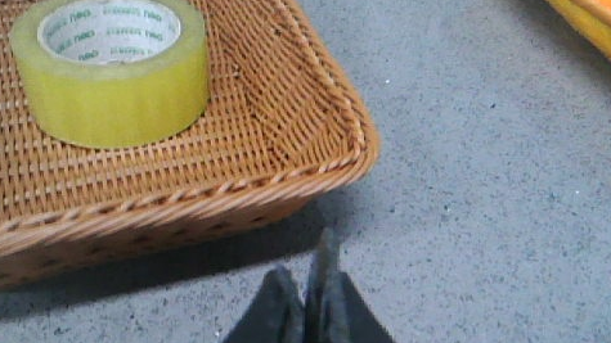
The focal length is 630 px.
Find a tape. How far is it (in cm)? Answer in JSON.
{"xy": [116, 37], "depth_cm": 42.0}
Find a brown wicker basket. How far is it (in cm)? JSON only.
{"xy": [8, 207], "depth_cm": 33.7}
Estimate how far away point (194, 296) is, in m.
0.32
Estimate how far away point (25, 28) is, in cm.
36.9
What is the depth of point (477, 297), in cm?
32.8
